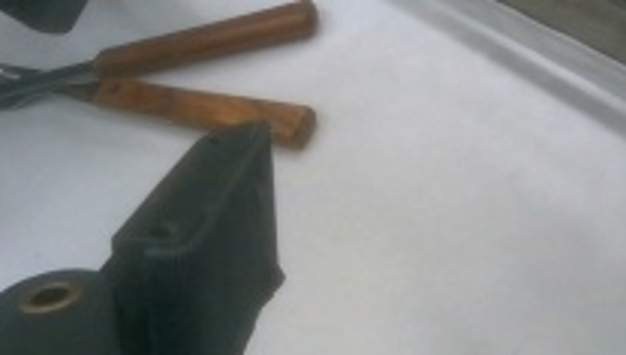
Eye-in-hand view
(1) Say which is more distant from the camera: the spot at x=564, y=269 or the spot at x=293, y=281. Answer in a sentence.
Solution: Given the spot at x=564, y=269 and the spot at x=293, y=281, the farther one from the lens is the spot at x=293, y=281.
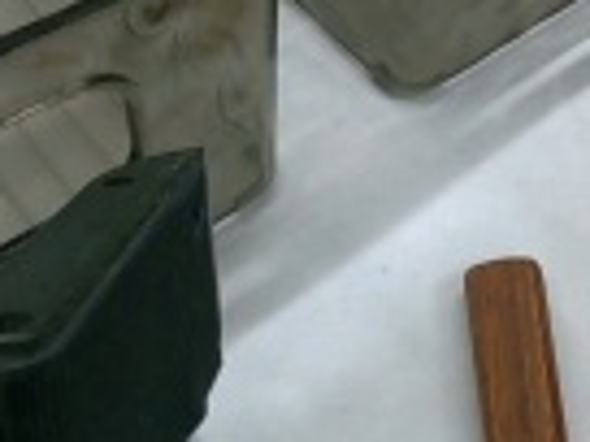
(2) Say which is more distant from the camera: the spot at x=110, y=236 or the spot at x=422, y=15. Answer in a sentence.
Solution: Given the spot at x=110, y=236 and the spot at x=422, y=15, the farther one from the lens is the spot at x=422, y=15.
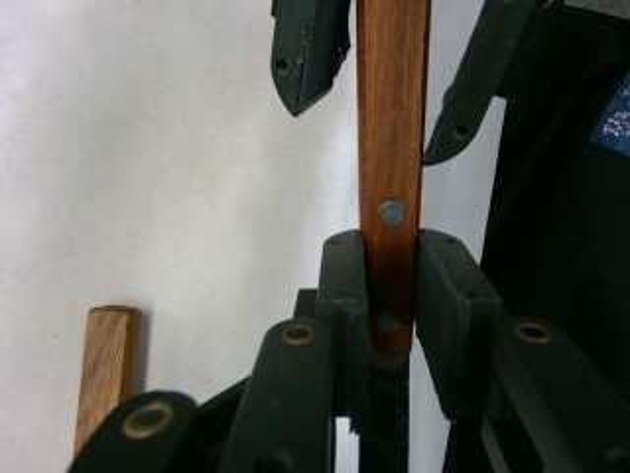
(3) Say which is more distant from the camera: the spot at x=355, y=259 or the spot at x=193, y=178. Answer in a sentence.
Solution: Given the spot at x=355, y=259 and the spot at x=193, y=178, the farther one from the lens is the spot at x=193, y=178.
